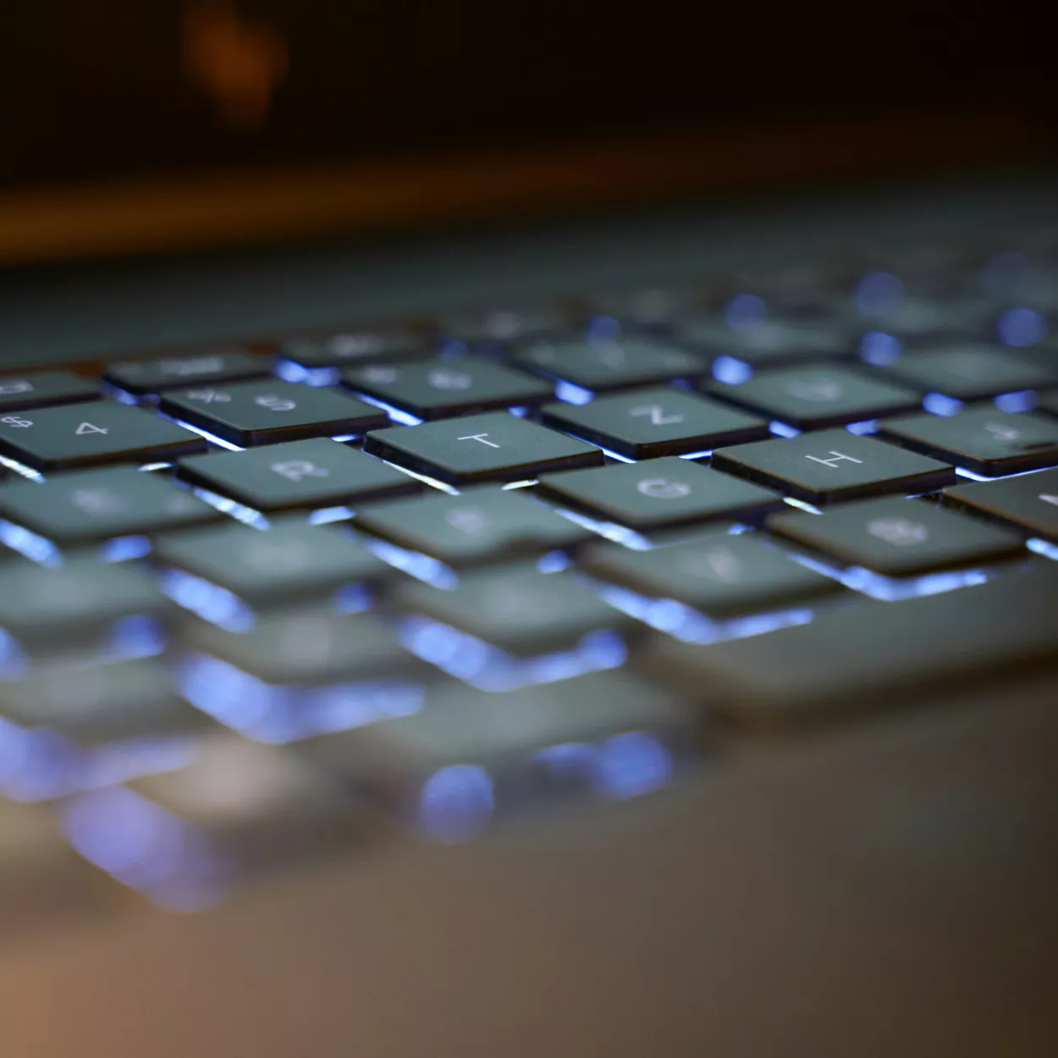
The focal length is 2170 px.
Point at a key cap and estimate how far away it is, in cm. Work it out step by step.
Position in the image: (513, 749)
Opposite edges: (304, 752), (691, 727)
Size in the image = √((691 - 304)² + (752 - 727)²) = 388 px
Physical size ≈ 2.3 cm
Distance from the camera = focal length × physical size / size in the image = 2170 × 2.3 / 388 = 12.9 cm
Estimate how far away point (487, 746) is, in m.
0.129
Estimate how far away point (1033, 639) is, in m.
0.149
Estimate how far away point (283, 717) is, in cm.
13.0
